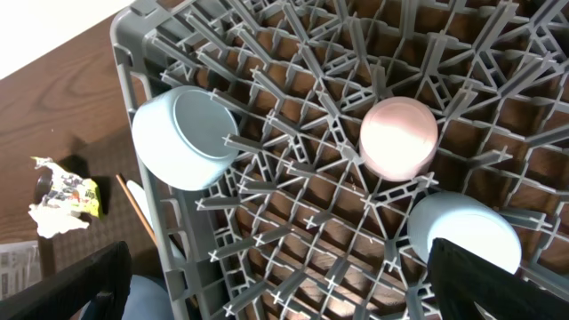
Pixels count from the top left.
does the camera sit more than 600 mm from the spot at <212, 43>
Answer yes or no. No
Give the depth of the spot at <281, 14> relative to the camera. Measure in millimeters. 382 mm
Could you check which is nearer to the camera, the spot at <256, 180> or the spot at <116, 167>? The spot at <256, 180>
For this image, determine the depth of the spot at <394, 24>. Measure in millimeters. 329 mm
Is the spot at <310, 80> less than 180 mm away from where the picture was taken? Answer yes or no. No
